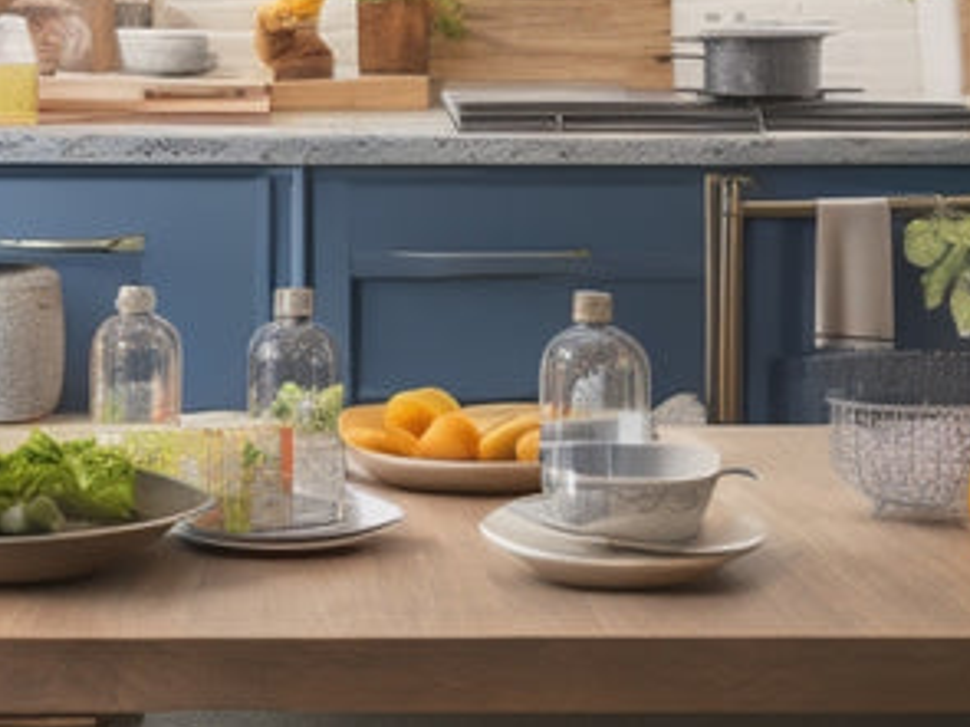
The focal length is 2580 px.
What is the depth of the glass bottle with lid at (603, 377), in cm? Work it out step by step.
Endpoints: (590, 289), (598, 477)
Actual size ≈ 20.5 cm
Size in pixels = sqrt((598 - 590)^2 + (477 - 289)^2) = 188 px
Distance from the camera = focal length * actual size / size in pixels = 2580 * 20.5 / 188 = 281.3 cm
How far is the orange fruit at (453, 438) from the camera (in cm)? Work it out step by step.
Endpoints: (419, 435), (481, 435)
Actual size ≈ 6.9 cm
Size in pixels = 481 - 419 = 62 px
Distance from the camera = focal length * actual size / size in pixels = 2580 * 6.9 / 62 = 287.1 cm
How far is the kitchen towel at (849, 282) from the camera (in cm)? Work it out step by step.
Endpoints: (854, 198), (853, 348)
Actual size ≈ 26.4 cm
Size in pixels = sqrt((854 - 853)^2 + (348 - 198)^2) = 150 px
Distance from the camera = focal length * actual size / size in pixels = 2580 * 26.4 / 150 = 454.1 cm
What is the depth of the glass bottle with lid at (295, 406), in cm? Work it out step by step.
Endpoints: (292, 286), (297, 527)
Actual size ≈ 25.7 cm
Size in pixels = sqrt((297 - 292)^2 + (527 - 286)^2) = 241 px
Distance from the camera = focal length * actual size / size in pixels = 2580 * 25.7 / 241 = 275.1 cm
